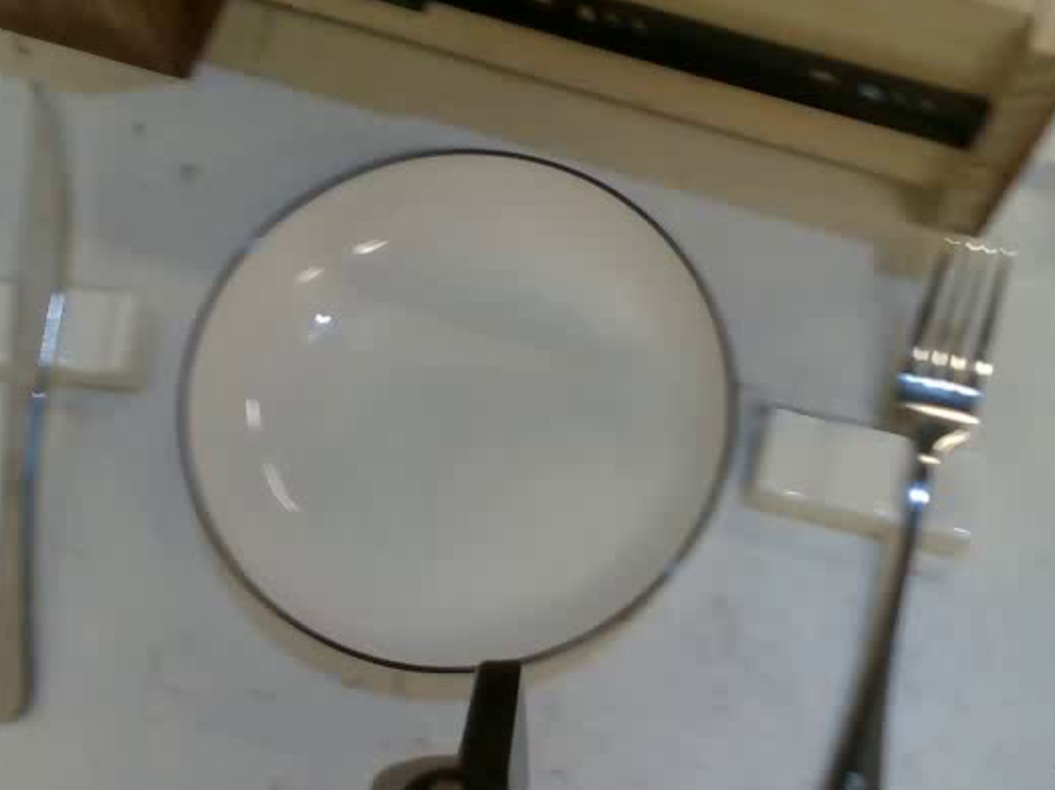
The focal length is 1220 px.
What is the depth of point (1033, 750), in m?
0.393
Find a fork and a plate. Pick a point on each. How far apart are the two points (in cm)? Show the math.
Fork: pixel (908, 543), depth ≈ 40.7 cm
Plate: pixel (456, 410), depth ≈ 43.0 cm
Gap across the image ≈ 15.9 cm
Depth gap = 43.0 − 40.7 = 2.3 cm
Total distance = √(gap across the image² + depth gap²) = √(15.9² + 2.3²) = 16.1 cm
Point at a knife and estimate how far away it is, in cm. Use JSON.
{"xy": [23, 420], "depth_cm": 43.6}
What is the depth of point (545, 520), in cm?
41.8
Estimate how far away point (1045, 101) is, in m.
0.363
